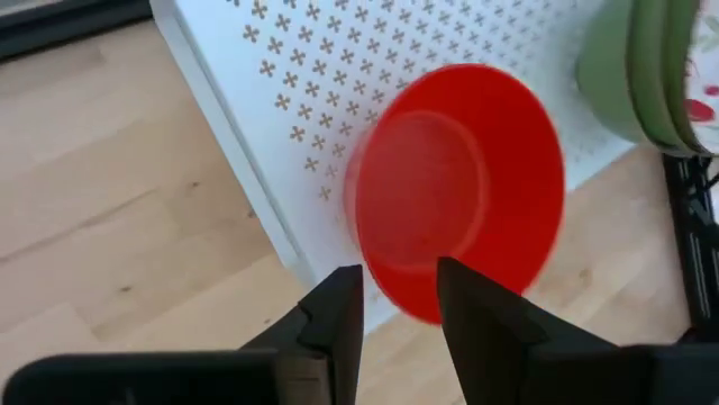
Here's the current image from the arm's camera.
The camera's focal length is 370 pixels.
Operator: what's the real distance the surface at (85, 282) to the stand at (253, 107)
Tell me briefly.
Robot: approx 21.3 cm
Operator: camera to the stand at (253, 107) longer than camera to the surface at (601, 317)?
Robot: No
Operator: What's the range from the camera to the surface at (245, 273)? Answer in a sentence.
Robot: Its depth is about 32.0 cm.
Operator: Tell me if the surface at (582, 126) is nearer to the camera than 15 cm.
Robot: No
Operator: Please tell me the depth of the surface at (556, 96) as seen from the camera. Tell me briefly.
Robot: 25.2 cm.
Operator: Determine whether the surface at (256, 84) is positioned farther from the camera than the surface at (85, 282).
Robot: No
